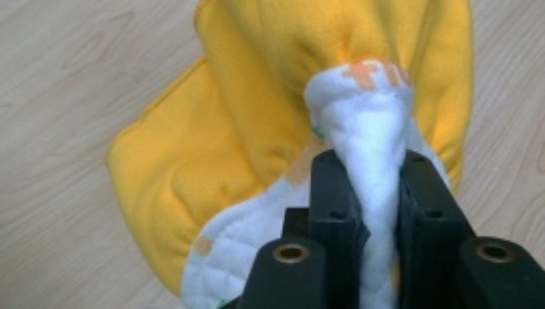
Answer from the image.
From where the picture was taken, the yellow cloth located at (330, 29) is about 88 millimetres away.
From the lens, the spot at pixel (382, 265) is about 84 millimetres away.
Of the pair the spot at pixel (75, 281) and the spot at pixel (176, 63), the one farther out is the spot at pixel (176, 63).
The distance between the lens and the spot at pixel (501, 164) is 245 millimetres.
Looking at the spot at pixel (79, 97) and the spot at pixel (501, 265), the one further back is the spot at pixel (79, 97).
The scene depth at the spot at pixel (55, 108) is 292 millimetres.
